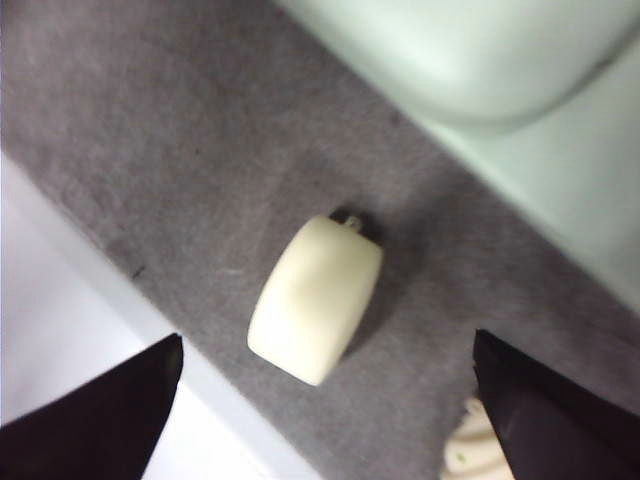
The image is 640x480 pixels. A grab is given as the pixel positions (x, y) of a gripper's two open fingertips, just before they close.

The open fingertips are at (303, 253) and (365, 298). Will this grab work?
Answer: No

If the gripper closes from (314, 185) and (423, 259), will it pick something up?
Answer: No

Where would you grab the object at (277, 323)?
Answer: [[264, 262], [391, 326]]

